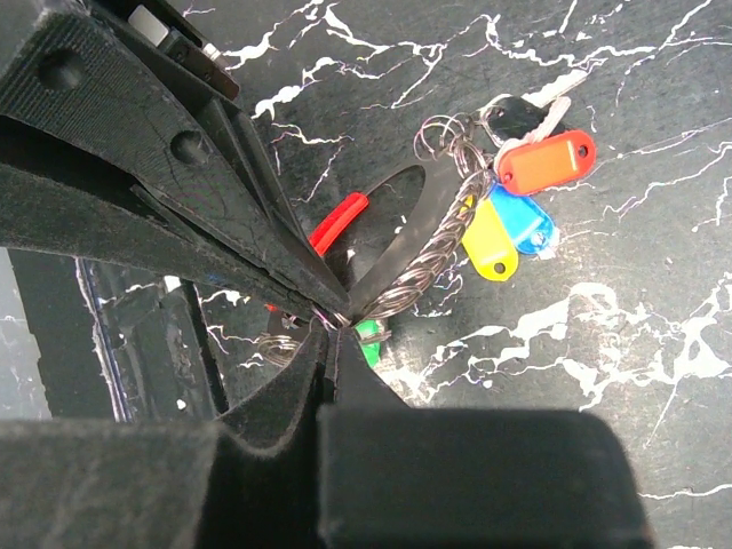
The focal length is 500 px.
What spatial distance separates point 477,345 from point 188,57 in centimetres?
18.5

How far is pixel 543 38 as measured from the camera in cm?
24.6

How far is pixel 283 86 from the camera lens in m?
0.279

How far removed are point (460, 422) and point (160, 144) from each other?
0.101 metres

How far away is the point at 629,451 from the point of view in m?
0.236

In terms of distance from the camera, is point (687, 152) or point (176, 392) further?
point (176, 392)

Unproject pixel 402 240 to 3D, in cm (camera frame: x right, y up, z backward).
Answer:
(1.3, 1.2, -18.2)

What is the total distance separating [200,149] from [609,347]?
208 millimetres

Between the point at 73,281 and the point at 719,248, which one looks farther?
the point at 73,281

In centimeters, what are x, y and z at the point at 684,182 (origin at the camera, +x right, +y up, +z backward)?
(14.7, 4.3, -23.1)

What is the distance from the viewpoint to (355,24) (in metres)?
0.269

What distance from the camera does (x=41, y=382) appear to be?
12.52 inches

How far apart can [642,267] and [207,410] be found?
24.7cm

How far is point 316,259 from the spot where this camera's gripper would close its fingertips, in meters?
0.030

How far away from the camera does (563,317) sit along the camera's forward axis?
0.243 meters

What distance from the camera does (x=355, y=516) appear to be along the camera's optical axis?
29mm

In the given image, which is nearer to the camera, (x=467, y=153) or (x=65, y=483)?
(x=65, y=483)

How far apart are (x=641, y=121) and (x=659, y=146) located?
15mm

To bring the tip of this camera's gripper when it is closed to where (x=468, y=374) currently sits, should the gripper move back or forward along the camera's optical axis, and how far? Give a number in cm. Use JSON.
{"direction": "forward", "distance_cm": 10.5}

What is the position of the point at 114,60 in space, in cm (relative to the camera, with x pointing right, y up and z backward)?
(-4.6, 3.9, -9.0)

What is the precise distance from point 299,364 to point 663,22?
24.1 centimetres

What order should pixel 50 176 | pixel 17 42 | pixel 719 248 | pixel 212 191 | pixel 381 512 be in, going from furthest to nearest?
pixel 719 248
pixel 212 191
pixel 50 176
pixel 17 42
pixel 381 512

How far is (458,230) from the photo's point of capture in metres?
0.187

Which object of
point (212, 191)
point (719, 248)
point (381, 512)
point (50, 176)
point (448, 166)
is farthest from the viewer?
point (719, 248)

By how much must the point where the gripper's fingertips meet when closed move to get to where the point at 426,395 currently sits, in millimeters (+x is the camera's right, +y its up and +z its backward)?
(42, -44, -110)

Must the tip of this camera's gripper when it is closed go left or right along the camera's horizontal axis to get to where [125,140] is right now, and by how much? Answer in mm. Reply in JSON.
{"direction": "left", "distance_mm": 41}

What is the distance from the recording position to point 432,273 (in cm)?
18.3
